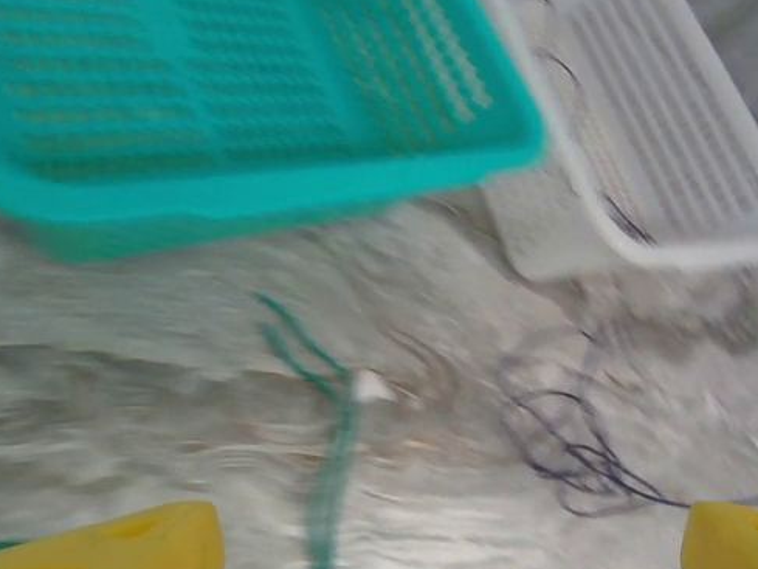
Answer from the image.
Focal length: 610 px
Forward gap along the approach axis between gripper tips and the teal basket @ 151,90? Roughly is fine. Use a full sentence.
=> To be level with the teal basket @ 151,90, the gripper must still advance 27 centimeters.
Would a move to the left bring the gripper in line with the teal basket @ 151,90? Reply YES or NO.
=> YES.
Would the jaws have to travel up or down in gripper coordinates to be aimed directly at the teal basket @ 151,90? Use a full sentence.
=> In the gripper's own frame, pointing straight at the teal basket @ 151,90 requires the gripper to move up.
